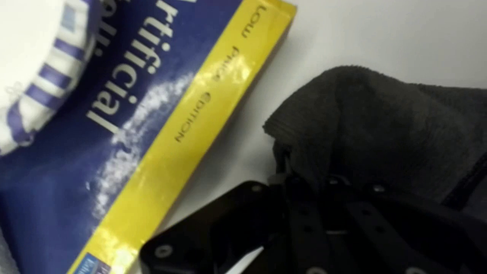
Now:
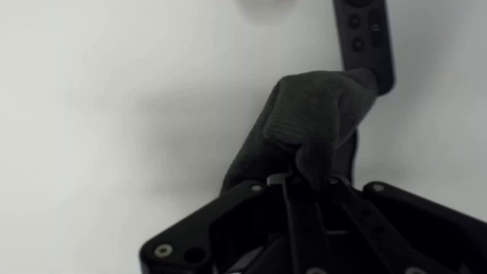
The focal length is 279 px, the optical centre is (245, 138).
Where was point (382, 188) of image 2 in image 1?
on the gripper
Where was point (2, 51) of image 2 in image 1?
out of view
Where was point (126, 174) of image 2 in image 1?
out of view
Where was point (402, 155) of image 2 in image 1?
out of view
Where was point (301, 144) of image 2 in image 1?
moved
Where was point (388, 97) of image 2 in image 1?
out of view
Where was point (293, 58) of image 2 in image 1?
out of view
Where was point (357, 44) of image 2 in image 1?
out of view
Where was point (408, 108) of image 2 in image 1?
out of view
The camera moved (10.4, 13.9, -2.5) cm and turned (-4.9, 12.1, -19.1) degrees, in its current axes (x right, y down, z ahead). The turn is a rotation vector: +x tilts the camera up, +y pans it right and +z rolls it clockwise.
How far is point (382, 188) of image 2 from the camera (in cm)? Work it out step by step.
Same point in image 1: it moves with the camera, so can't triangulate
Depth by eye ≈ 11.9 cm
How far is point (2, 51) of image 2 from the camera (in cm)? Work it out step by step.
Same point in image 1: out of view, so can't triangulate
Depth by eye ≈ 20.4 cm
